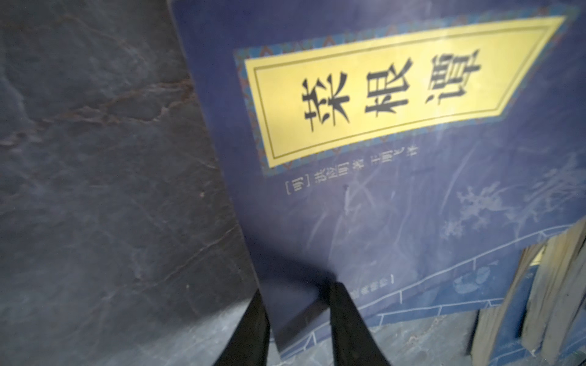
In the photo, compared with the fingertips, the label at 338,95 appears higher.
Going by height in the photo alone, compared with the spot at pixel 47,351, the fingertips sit higher.
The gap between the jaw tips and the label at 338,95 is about 3.2 inches.
